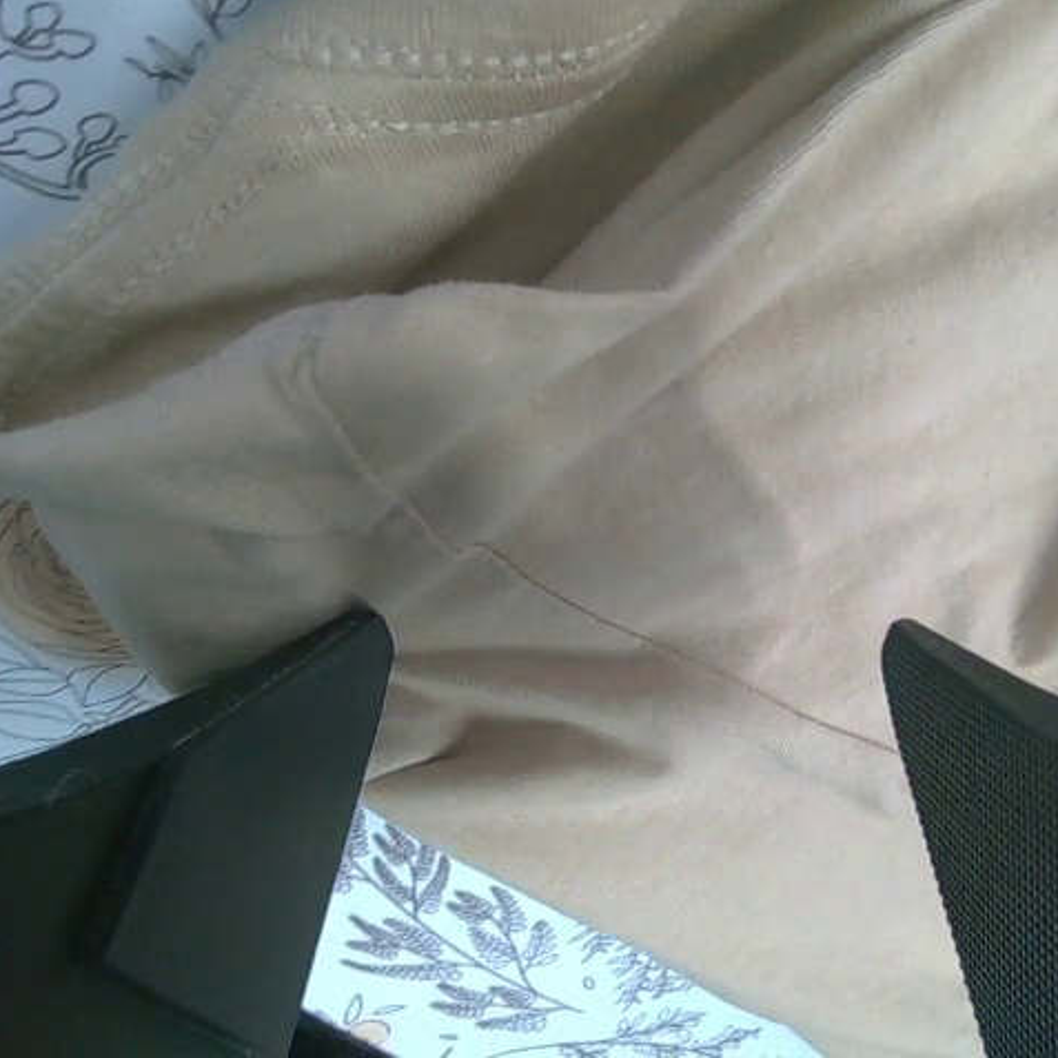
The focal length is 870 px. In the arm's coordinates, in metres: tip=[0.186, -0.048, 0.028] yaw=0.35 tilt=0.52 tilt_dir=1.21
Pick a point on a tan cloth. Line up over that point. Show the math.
Tan cloth: at (655, 342)
Spot straight below the gripper: (606, 606)
Error right in the picture ~ 0.010 m
Error up in the picture ~ 0.047 m
Picture right, in the arm's axes = (cos(yaw), sin(yaw)) = (cos(0.35), sin(0.35)) = (0.939, 0.343)
Picture up, in the arm's axes = (-sin(yaw), cos(yaw)) = (-0.343, 0.939)
Move = error right * picture right + error up * picture up = 0.010 * (0.939, 0.343) + 0.047 * (-0.343, 0.939) = (-0.007, 0.048) m
Goal = tip + move = (0.186, -0.048) + (-0.007, 0.048) = (0.179, 0.000) m
Distance to move = sqrt((-0.007)**2 + 0.048**2) = 0.049 m
Lined up before moving (within 0.02 m)? 0.049 >= 0.02, so no
